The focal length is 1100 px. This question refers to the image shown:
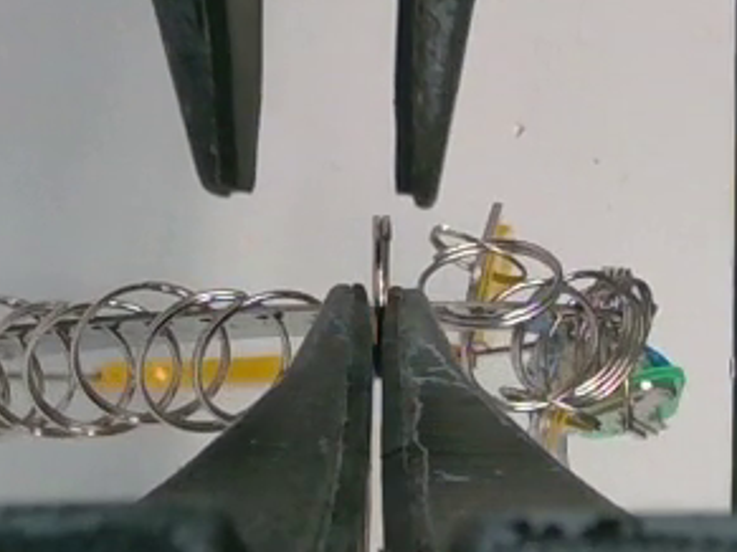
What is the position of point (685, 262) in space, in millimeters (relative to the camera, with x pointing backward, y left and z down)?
(-341, -99, -5)

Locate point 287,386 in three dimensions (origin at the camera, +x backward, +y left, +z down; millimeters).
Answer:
(-109, 8, 11)

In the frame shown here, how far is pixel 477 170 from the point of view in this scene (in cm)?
36.1

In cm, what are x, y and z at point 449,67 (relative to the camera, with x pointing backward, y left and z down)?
(-12.0, -0.9, -2.3)

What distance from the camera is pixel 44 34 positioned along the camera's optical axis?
40.4 centimetres

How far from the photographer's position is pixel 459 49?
0.390 feet

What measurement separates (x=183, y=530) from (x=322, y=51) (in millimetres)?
355

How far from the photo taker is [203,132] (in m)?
0.125

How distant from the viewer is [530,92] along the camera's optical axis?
0.362 m

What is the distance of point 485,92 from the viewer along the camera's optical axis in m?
0.365

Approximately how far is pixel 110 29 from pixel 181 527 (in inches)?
15.25

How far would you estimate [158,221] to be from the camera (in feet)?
1.253

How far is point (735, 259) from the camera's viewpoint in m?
0.342

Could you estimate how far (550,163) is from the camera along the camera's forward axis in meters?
0.356

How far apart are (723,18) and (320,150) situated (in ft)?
0.464

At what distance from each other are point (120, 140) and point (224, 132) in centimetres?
27.7

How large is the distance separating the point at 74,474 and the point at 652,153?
219mm

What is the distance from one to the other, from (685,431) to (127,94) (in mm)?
223
